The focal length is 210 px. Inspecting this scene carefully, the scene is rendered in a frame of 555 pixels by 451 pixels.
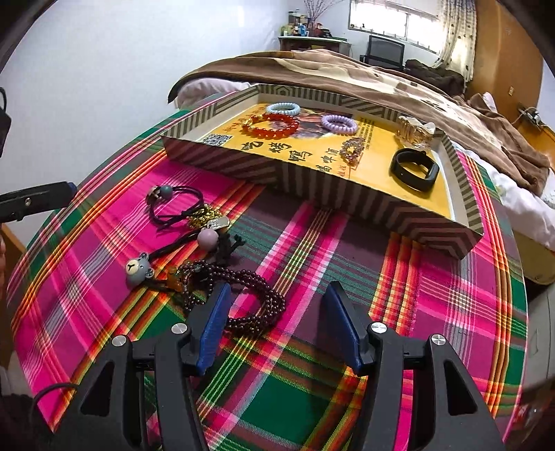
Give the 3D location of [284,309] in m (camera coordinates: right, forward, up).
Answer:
(0.004, 0.116, -0.048)

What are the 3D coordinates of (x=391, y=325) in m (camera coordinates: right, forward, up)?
(0.070, 0.106, -0.060)

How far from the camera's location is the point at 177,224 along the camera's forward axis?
161 millimetres

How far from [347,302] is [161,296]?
114mm

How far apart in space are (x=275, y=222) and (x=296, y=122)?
0.16m

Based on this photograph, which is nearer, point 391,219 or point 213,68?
point 391,219

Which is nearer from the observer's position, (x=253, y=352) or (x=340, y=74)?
(x=253, y=352)

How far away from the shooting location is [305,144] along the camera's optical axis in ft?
0.75

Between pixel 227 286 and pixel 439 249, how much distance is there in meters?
0.16

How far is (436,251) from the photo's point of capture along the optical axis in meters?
0.14

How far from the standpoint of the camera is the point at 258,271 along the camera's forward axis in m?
0.14

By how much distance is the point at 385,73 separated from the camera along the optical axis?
1077mm

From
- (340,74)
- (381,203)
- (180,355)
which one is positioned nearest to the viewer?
(180,355)

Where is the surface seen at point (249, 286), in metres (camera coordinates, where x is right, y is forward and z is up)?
(-0.017, 0.126, -0.037)

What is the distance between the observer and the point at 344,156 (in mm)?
213

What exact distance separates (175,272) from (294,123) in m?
0.22

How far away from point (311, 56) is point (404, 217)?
1118mm

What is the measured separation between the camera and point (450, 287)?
0.12 meters

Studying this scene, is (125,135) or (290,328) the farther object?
(125,135)

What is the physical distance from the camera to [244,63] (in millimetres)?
670

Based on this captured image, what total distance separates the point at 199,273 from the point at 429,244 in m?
0.17

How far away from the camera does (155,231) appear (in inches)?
6.15

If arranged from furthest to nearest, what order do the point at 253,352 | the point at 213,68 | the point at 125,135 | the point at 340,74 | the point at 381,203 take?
the point at 125,135 → the point at 340,74 → the point at 213,68 → the point at 381,203 → the point at 253,352
